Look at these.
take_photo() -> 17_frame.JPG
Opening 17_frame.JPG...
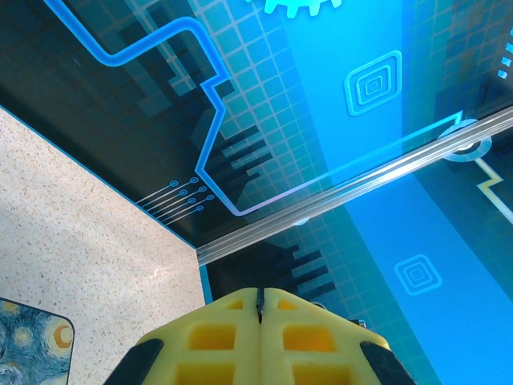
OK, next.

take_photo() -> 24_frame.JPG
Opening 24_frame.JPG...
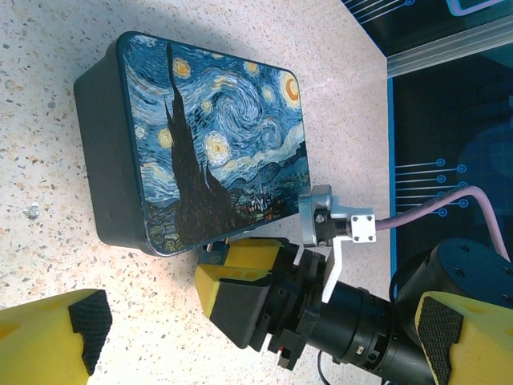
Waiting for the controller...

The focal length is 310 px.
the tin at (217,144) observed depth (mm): 213
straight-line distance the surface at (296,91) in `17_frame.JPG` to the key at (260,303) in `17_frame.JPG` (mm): 543
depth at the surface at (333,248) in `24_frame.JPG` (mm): 219
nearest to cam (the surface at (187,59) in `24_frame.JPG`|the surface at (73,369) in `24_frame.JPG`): surface at (73,369) in `24_frame.JPG`
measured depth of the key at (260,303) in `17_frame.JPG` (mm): 79
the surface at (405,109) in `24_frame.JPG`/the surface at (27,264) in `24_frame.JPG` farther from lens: surface at (405,109) in `24_frame.JPG`
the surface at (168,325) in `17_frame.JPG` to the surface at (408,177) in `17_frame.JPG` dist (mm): 835
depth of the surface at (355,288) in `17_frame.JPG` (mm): 708
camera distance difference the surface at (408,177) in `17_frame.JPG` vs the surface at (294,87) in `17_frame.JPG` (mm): 227
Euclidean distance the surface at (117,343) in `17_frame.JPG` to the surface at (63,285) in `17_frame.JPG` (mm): 116
